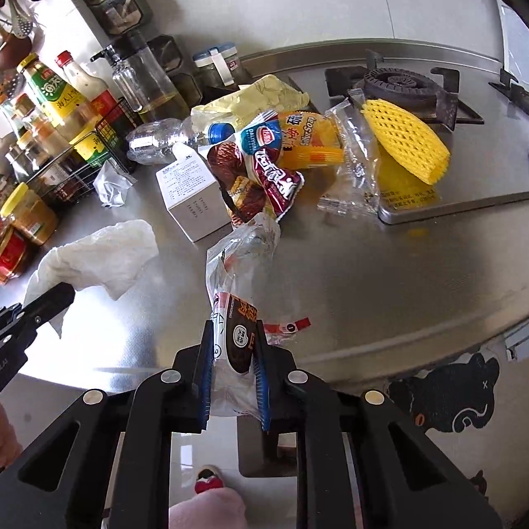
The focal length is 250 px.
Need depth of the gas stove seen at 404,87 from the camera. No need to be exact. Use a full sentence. Looking through the camera, the gas stove seen at 404,87 is about 20 centimetres away.
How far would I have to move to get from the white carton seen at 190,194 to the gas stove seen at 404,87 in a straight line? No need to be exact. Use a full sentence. Measured in 3D, the distance from the white carton seen at 190,194 to the gas stove seen at 404,87 is 30 centimetres.
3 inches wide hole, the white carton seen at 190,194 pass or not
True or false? true
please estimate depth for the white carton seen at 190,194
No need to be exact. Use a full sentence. From the viewpoint of this photo, the white carton seen at 190,194 is 18 centimetres away.
